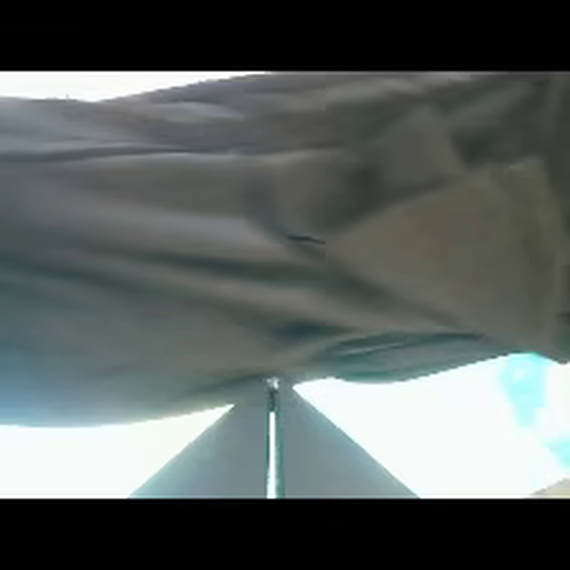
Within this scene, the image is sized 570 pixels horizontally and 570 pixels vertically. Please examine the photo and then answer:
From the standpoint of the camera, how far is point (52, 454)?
1.137ft

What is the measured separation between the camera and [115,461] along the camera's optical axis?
356 millimetres

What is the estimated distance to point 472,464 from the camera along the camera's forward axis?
426mm

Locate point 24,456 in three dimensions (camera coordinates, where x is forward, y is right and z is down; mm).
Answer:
(342, -135, 91)

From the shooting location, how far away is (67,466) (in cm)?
34.9

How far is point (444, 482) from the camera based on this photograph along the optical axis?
0.42m

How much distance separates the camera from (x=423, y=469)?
415 millimetres

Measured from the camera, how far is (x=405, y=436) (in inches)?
16.21

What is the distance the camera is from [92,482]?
352mm

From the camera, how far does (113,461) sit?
0.35 meters
